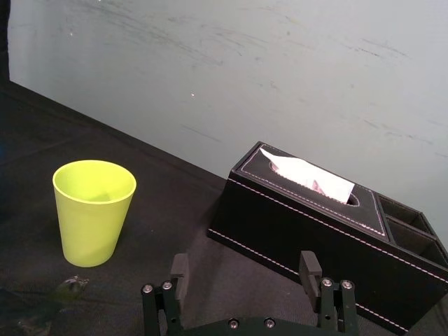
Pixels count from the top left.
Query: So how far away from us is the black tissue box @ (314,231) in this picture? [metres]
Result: 0.285
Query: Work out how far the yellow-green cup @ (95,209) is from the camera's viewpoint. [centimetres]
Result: 20.7
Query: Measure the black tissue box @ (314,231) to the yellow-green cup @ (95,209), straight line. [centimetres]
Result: 20.8
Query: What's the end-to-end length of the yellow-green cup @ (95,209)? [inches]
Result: 3.8
